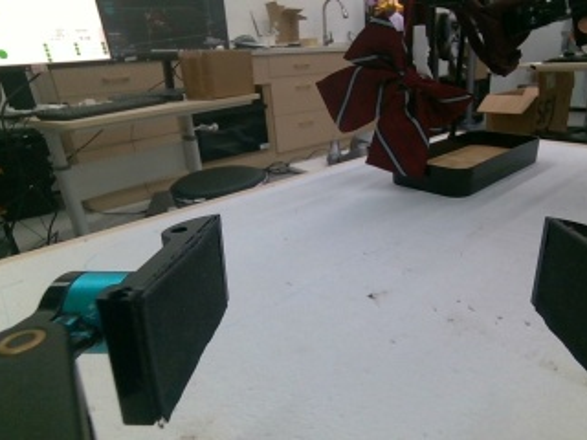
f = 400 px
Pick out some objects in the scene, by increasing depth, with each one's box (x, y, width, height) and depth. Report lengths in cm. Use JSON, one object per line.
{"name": "dark red bow", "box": [317, 18, 156, 158], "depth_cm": 39.2}
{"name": "cardboard box", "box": [393, 132, 146, 66], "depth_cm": 48.6}
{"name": "black round stool", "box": [169, 165, 99, 42], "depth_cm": 125.9}
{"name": "black keyboard", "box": [35, 97, 132, 24], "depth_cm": 132.3}
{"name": "cardboard box", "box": [180, 50, 75, 49], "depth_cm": 151.7}
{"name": "black keyboard", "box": [108, 88, 77, 13], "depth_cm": 158.9}
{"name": "computer monitor", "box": [97, 0, 132, 60], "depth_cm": 161.9}
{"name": "white desk", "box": [28, 94, 231, 142], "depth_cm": 162.1}
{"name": "wooden drawer cabinet", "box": [35, 62, 128, 42], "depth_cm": 202.9}
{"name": "wooden drawer cabinet", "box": [64, 117, 116, 37], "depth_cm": 216.5}
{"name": "cardboard box", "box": [477, 72, 97, 62], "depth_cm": 224.3}
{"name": "wooden drawer cabinet", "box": [253, 50, 99, 106], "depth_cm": 304.8}

